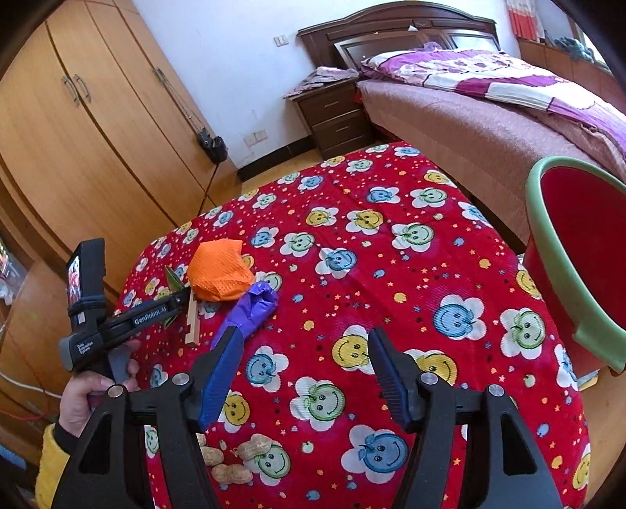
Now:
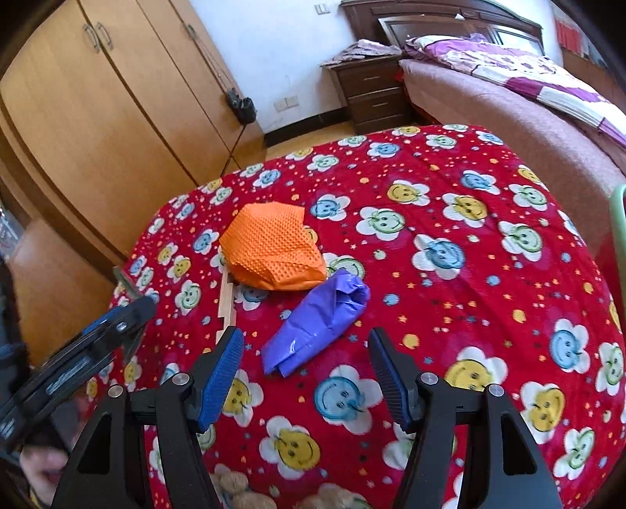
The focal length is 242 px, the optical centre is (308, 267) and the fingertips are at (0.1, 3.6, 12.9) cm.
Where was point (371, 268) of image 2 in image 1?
[286, 278]
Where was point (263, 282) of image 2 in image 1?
[213, 296]
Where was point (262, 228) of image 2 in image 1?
[212, 259]
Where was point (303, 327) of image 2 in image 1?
[234, 321]
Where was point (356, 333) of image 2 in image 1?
[272, 324]
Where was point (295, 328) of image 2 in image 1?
[230, 323]
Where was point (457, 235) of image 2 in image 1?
[353, 243]
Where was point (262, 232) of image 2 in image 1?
[212, 262]
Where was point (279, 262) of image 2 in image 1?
[221, 281]
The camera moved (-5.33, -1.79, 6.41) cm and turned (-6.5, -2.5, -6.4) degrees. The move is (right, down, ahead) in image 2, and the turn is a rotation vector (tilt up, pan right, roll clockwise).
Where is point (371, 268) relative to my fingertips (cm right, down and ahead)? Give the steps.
Same point in image 1: (286, 278)
Lens distortion: small
Without the rotation = (286, 278) rotated by (6.5, 2.5, 6.4) degrees = (297, 249)
Disparity in x = 297 - 371 = -74 px
Pixels from centre = 297 - 308 = -11 px
Depth = (focal length * move right - pixels from centre * move ahead) / disparity = (242 * (-5.33) - (-11) * 6.41) / (-74) = (-1289.86 - (-70.51)) / (-74) = -1219.35 / (-74) = 16.5 cm
Right of the camera = (x - centre x) * depth / focal length = (371 - 308) * 16.5 / 242 = 4.3 cm
Down from the camera = (y - centre y) * depth / focal length = (268 - 267) * 16.5 / 242 = 0.1 cm
Offset = (right, down, depth) - fingertips = (4.3, 0.1, 16.5) - (0.1, 3.6, 12.9) = (4.2, -3.5, 3.6) cm
Would closing now pinch that exact spot? no
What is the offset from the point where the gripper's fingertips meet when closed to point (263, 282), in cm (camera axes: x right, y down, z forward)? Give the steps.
Same point in image 1: (213, 296)
Lens distortion: too large to triangulate
Estimated depth: about 16.8 cm
Right of the camera = (x - centre x) * depth / focal length = (263 - 308) * 16.8 / 242 = -3.1 cm
Down from the camera = (y - centre y) * depth / focal length = (282 - 267) * 16.8 / 242 = 1.0 cm
Offset = (right, down, depth) - fingertips = (-3.1, 1.0, 16.8) - (0.1, 3.6, 12.9) = (-3.2, -2.6, 3.9) cm
Would closing now pinch that exact spot? no
